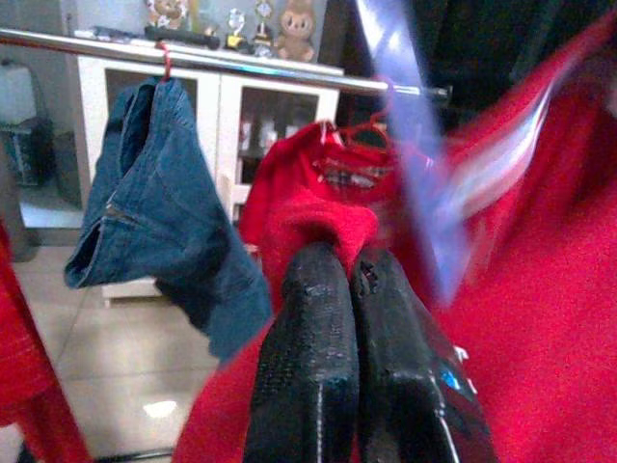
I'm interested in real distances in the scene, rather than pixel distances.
How far from pixel (188, 194) is pixel (308, 167)? Use a full sentence. Answer: From pixel (308, 167) to pixel (188, 194) it is 10.3 inches.
Pixel (188, 194) is how far from the camera? Use a full sentence. Answer: The depth of pixel (188, 194) is 19.1 inches.
Pixel (308, 167) — depth? Use a full sentence. Answer: Pixel (308, 167) sits 27.2 inches from the camera.
the depth at pixel (209, 197)? Use a full sentence. Answer: From where the picture was taken, pixel (209, 197) is about 19.4 inches away.
How far into the scene is pixel (234, 242), counting from the camera? Use a full sentence. Answer: The distance from the camera to pixel (234, 242) is 20.7 inches.
Depth to pixel (166, 153), please. Use a full sentence. Answer: The distance from the camera to pixel (166, 153) is 18.4 inches.
What's the z-distance of pixel (268, 350) from the camera? Use a full sentence. Answer: In this image, the depth of pixel (268, 350) is roughly 2.6 inches.
